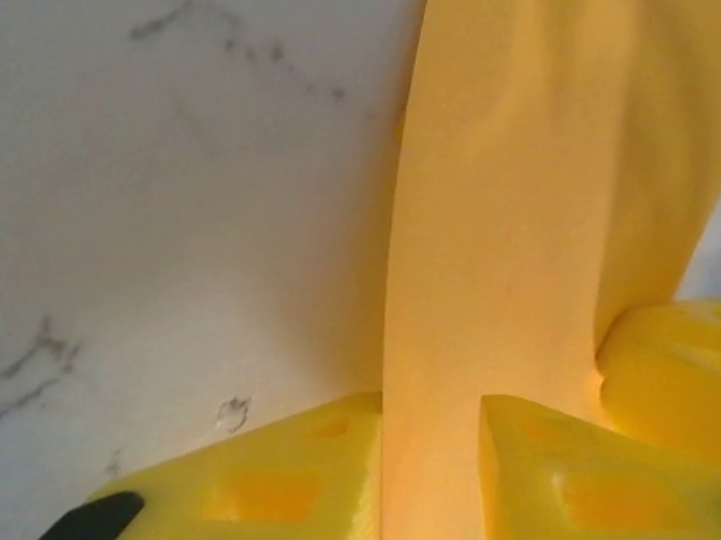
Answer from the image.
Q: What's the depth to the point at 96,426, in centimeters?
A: approx. 7.6 cm
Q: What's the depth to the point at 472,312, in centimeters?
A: approx. 10.6 cm
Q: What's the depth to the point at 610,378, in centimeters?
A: approx. 12.9 cm
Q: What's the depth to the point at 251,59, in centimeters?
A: approx. 6.7 cm
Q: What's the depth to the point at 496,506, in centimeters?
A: approx. 7.6 cm
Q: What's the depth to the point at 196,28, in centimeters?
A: approx. 6.3 cm
